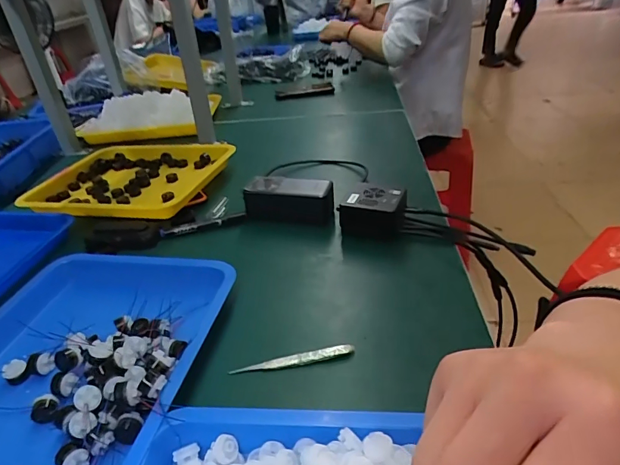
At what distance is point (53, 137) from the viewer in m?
0.890

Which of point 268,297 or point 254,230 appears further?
point 254,230

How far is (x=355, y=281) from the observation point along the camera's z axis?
1.670 feet

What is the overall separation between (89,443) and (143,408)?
4.7cm

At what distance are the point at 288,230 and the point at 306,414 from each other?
32.3 centimetres

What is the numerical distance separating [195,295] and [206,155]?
1.249 feet

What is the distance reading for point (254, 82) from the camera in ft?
4.410

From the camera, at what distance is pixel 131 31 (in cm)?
215.5

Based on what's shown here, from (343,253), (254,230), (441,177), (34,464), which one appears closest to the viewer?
(34,464)

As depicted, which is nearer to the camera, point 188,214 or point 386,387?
point 386,387

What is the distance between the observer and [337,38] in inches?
65.74

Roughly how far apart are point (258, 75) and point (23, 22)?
2.299ft

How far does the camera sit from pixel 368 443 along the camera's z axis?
0.295 meters

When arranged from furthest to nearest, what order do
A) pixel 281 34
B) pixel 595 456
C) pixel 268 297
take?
1. pixel 281 34
2. pixel 268 297
3. pixel 595 456

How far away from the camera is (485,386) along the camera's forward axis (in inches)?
5.64

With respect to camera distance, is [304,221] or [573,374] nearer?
[573,374]

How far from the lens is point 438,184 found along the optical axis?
1819 mm

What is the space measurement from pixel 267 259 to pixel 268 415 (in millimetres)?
252

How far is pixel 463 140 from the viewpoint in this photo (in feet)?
5.203

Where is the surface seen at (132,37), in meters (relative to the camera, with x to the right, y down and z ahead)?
(-0.909, -0.995, 2.170)

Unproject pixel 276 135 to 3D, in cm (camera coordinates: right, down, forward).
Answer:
(-8.9, -25.4, 112.3)

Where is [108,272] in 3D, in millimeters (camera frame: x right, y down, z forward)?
(-249, 50, 507)

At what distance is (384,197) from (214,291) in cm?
25.8
